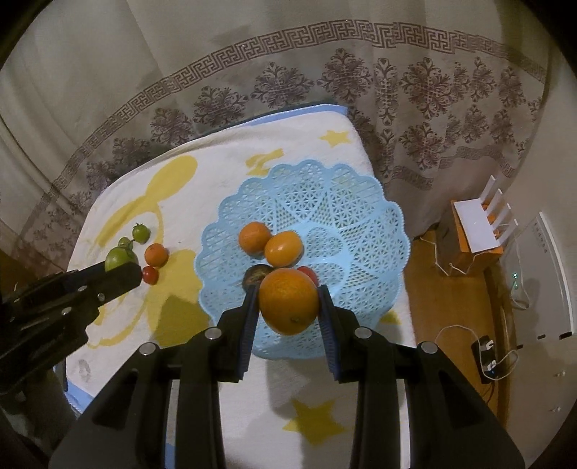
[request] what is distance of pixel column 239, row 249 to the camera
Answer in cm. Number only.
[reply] 26.5
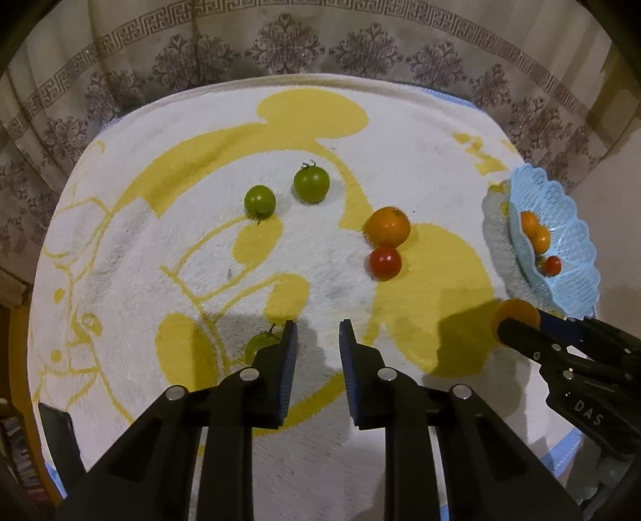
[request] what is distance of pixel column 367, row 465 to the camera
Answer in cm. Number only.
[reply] 15.4
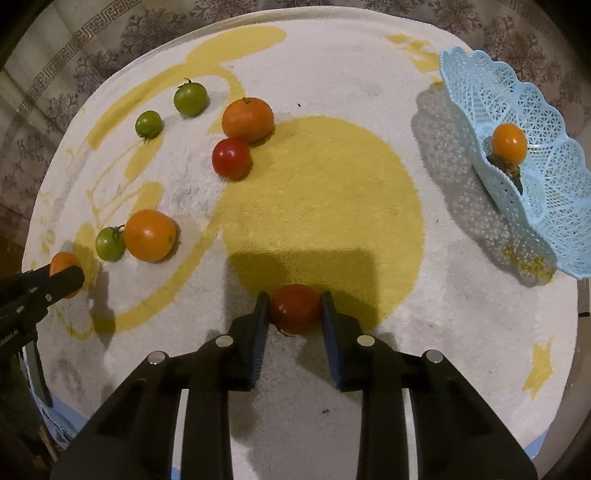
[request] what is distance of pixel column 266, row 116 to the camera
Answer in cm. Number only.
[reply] 14.4
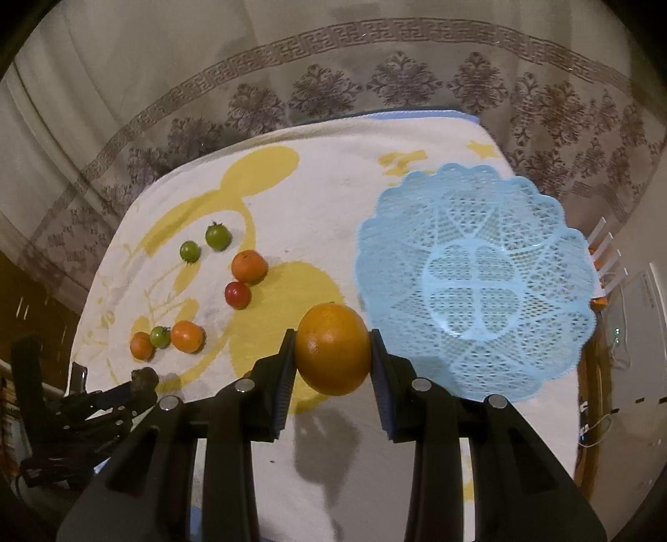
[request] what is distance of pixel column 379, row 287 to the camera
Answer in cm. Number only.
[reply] 20.2
